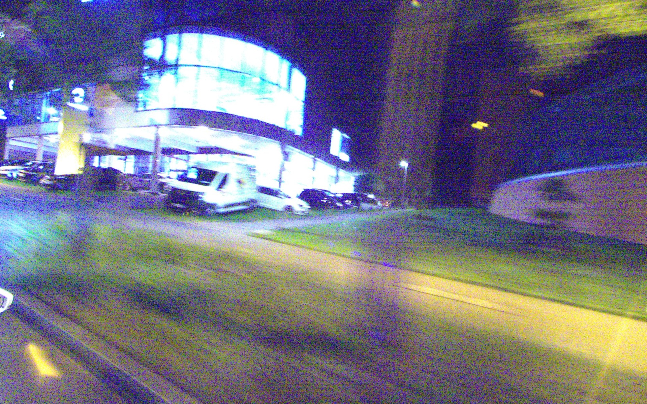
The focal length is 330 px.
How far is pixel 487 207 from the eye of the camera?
1221 inches

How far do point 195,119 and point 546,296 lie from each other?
21.3m

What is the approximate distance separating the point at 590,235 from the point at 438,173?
64.1 ft

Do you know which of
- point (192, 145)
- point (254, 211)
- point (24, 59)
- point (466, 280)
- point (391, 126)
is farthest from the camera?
point (192, 145)

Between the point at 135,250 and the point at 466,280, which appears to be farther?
the point at 466,280

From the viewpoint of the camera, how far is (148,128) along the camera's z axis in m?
23.7

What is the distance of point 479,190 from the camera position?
105 feet

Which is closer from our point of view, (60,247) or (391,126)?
(391,126)

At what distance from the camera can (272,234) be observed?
11083 millimetres

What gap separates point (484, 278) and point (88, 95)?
28.0ft

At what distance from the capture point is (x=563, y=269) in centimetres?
851

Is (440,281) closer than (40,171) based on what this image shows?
Yes

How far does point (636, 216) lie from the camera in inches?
535

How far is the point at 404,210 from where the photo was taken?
2.93m

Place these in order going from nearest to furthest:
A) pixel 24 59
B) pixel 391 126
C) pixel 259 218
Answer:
pixel 391 126
pixel 24 59
pixel 259 218

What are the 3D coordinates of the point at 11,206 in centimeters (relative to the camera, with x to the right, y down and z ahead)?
(-1042, -14, 1106)

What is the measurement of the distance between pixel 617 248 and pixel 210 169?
16.0 metres

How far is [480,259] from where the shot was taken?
9103 mm

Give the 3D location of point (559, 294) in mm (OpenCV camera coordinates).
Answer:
(4796, 1641, 6801)

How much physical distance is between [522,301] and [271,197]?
627 inches

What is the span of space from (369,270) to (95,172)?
564 cm

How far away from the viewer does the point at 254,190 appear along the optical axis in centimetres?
1795

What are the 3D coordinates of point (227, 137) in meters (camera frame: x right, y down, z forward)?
(-7.94, -5.82, 27.27)
